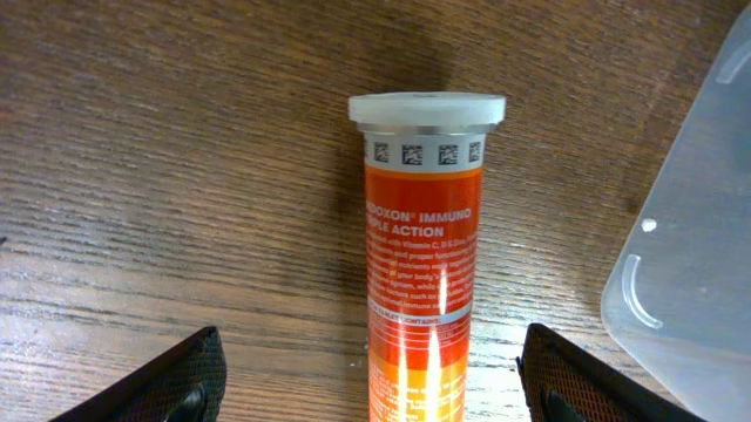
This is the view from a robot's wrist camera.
What's the fingertip-to-target distance if the target is the container near [426, 128]?
Answer:
Around 5.5 centimetres
